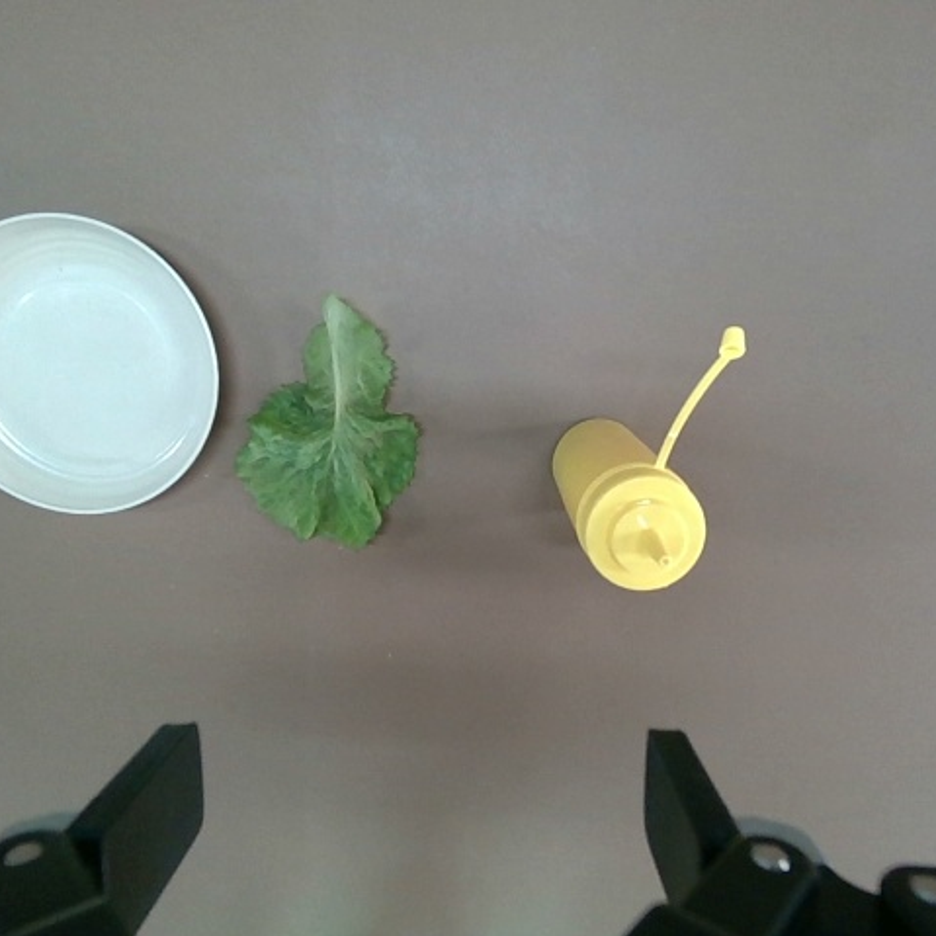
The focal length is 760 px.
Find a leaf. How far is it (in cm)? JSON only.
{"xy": [327, 460], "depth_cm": 51.9}
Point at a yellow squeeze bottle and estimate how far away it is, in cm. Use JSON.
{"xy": [639, 522], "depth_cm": 37.2}
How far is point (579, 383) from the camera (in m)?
0.525
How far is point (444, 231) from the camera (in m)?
0.501
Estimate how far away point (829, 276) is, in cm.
50.8
